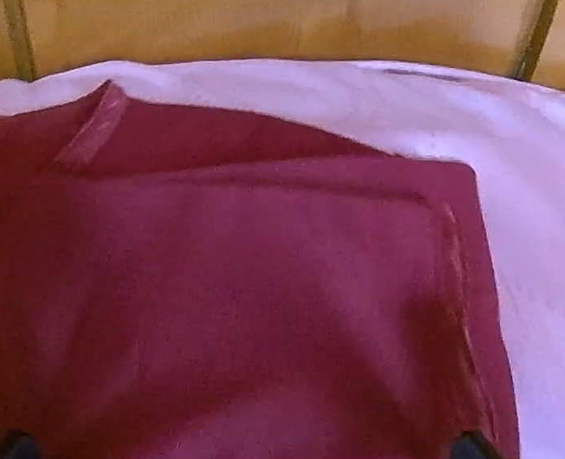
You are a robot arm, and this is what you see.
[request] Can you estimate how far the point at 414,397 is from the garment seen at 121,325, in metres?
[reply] roughly 0.087 m
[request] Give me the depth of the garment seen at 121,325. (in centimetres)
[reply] roughly 13.7 cm
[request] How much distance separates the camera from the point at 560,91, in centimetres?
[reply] roughly 37.4 cm
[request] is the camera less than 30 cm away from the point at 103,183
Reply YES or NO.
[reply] YES
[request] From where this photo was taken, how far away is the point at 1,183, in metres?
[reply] roughly 0.166 m
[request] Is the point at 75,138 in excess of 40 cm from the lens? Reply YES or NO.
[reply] NO
